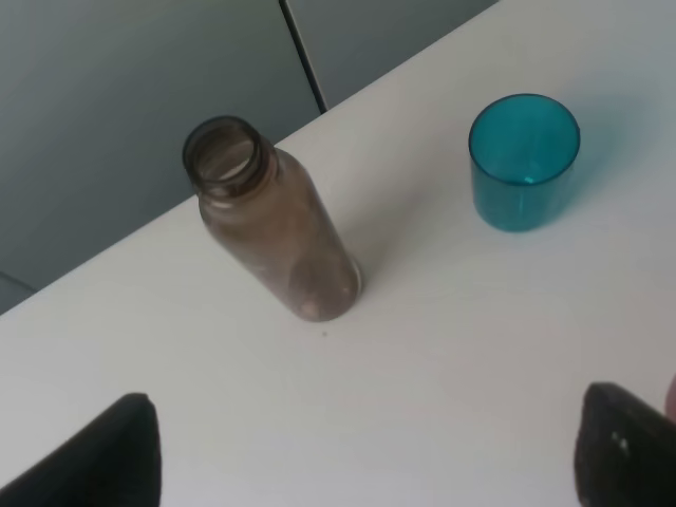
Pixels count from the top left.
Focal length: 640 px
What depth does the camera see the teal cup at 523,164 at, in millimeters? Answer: 479 mm
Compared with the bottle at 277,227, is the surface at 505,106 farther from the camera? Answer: Yes
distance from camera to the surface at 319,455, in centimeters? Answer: 44.8 cm
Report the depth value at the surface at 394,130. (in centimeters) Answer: 53.7 cm
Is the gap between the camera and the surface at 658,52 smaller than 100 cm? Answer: Yes
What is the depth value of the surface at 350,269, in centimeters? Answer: 45.7 cm
